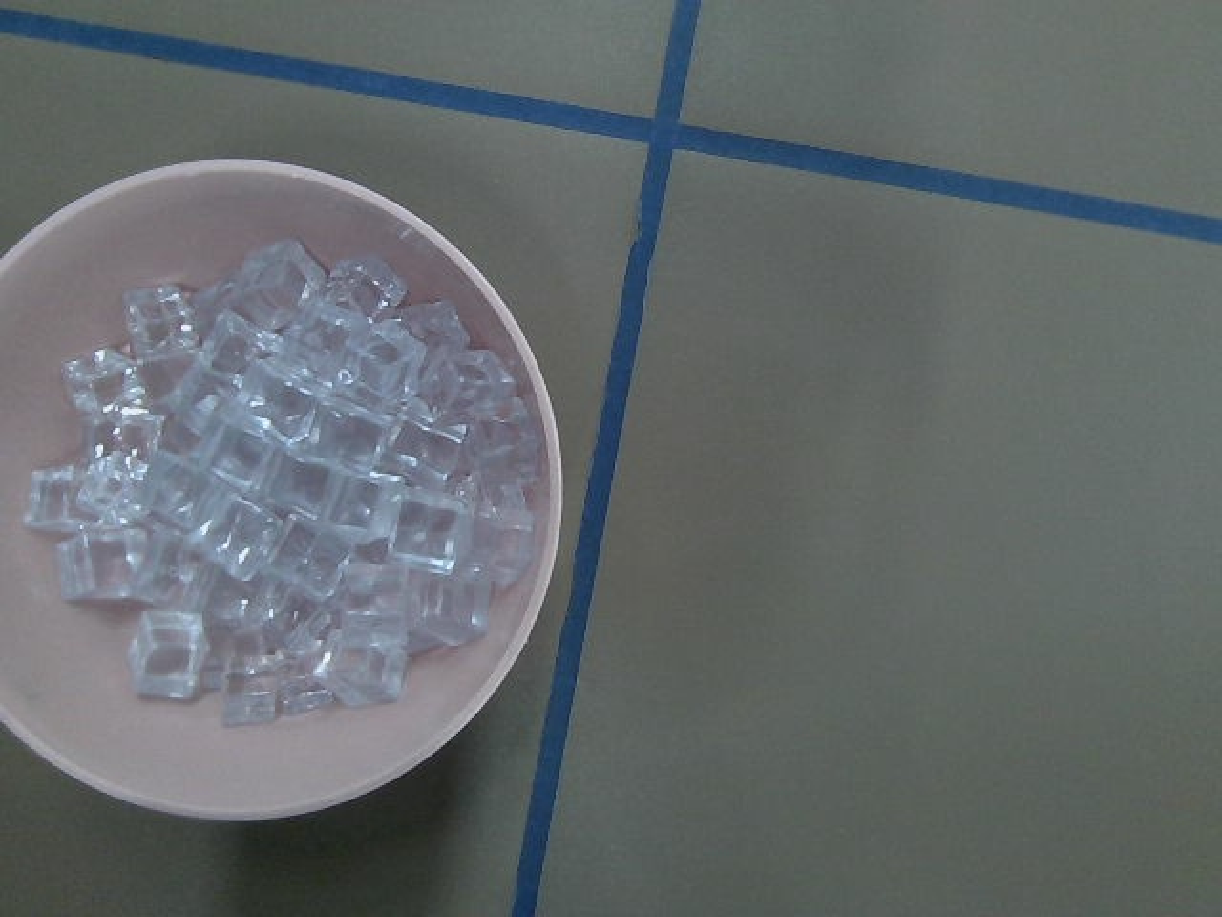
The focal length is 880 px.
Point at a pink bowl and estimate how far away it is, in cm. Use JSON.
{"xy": [176, 224], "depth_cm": 29.3}
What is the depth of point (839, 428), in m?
0.364
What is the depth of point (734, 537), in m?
0.365
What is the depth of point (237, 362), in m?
0.316
